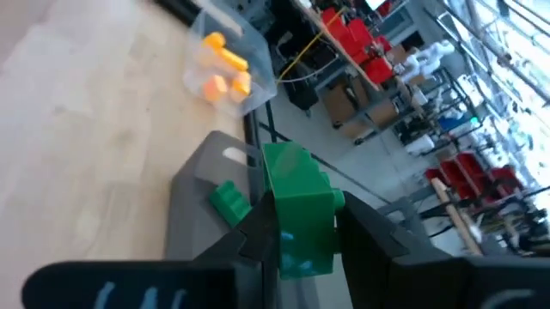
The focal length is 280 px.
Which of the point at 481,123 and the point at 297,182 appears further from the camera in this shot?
the point at 481,123

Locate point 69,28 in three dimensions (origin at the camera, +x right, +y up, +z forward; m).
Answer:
(-0.242, 0.151, 0.324)

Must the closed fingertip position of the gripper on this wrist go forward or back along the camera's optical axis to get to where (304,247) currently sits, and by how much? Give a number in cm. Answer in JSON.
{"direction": "back", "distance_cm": 1.8}

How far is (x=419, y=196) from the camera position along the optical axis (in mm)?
2446

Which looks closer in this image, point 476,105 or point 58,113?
point 58,113

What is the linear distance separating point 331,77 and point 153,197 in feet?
10.556

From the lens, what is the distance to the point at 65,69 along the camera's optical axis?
0.965ft

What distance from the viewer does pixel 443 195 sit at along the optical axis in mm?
2211

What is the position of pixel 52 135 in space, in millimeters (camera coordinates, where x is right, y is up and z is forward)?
(-202, 19, 250)

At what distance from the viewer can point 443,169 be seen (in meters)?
4.599

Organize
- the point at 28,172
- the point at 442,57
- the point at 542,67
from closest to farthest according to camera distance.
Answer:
the point at 28,172 → the point at 442,57 → the point at 542,67

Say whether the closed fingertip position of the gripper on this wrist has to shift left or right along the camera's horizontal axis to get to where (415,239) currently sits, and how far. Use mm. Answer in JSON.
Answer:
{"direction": "right", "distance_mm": 24}

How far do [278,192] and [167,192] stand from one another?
9.94 inches

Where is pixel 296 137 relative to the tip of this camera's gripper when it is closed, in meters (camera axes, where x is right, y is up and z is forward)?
(0.197, 0.197, 2.543)

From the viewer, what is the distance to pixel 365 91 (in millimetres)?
3459

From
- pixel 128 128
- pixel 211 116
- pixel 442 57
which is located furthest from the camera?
pixel 442 57

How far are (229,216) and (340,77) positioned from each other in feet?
11.840

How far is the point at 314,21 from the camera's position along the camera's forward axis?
2402 mm

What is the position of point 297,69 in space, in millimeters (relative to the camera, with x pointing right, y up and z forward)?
(259, 995, 3161)

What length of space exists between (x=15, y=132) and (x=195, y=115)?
21.1 centimetres

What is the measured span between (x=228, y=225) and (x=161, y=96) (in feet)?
0.645

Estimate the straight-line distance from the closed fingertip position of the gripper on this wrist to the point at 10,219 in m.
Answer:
0.224

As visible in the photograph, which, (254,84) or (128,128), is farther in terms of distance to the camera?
(254,84)

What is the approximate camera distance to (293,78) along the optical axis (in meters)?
3.132

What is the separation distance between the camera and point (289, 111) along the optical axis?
283.9 cm

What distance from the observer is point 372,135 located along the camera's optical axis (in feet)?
12.592

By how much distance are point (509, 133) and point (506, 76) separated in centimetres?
94.9
